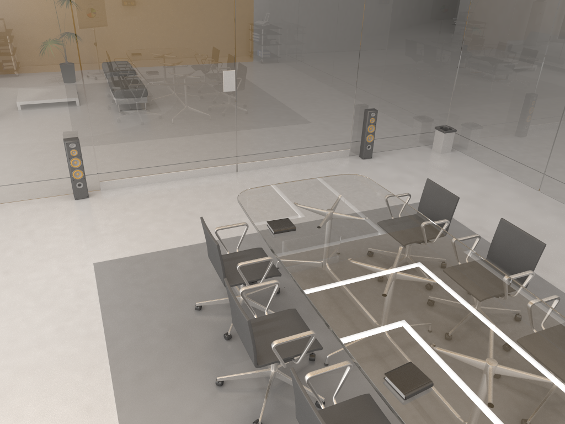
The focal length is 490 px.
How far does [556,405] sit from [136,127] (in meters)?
4.89

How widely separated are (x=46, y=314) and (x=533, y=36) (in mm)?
6110

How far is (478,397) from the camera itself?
2.37 m

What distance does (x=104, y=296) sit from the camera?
409 centimetres

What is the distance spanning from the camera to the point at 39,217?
206 inches

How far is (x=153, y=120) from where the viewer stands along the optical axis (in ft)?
18.8

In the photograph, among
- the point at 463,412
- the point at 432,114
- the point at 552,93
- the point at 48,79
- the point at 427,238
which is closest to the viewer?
the point at 463,412

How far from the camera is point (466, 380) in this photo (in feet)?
8.08

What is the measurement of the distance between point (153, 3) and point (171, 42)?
1.41 ft

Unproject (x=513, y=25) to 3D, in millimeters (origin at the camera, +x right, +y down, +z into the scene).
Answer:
(2926, -2361, 6185)

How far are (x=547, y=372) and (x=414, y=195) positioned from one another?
365 cm

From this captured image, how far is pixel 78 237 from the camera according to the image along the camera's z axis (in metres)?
4.90

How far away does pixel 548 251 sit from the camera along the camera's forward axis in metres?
4.96

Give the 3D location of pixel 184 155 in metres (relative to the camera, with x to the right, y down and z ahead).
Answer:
(-1.22, -0.70, 6.08)

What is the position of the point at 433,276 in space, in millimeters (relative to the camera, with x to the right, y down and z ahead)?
(1004, 427, 3254)

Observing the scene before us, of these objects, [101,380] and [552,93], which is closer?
[101,380]

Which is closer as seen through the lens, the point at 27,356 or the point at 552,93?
the point at 27,356

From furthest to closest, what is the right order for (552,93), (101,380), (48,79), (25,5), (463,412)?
(552,93), (48,79), (25,5), (101,380), (463,412)

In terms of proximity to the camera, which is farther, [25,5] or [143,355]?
[25,5]

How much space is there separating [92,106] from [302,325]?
3642mm

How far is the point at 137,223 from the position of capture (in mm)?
5182

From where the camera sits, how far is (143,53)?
5.36 m

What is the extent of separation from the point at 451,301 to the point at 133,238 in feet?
10.4
